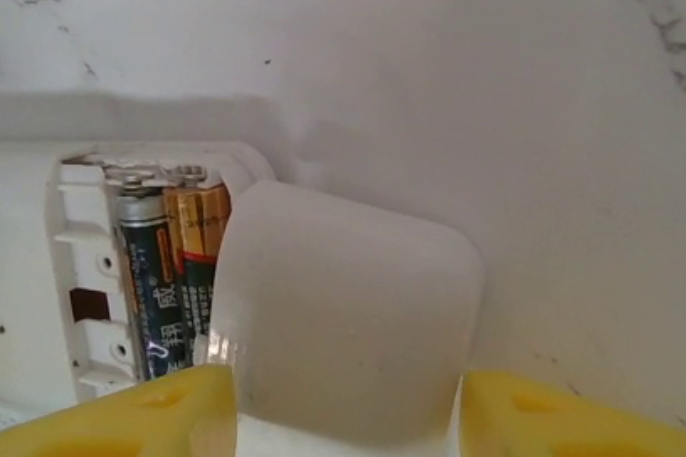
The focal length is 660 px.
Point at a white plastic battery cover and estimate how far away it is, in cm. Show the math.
Position in the image: (345, 309)
Endpoints: (209, 341), (454, 394)
Span in the image = √((454 − 209)² + (394 − 341)²) = 251 px
Actual span ≈ 3.7 cm
Depth = focal length × actual span / span in the image = 660 × 3.7 / 251 = 9.7 cm
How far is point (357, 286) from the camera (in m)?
0.091
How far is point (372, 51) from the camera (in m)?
0.097
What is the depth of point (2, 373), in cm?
12.4
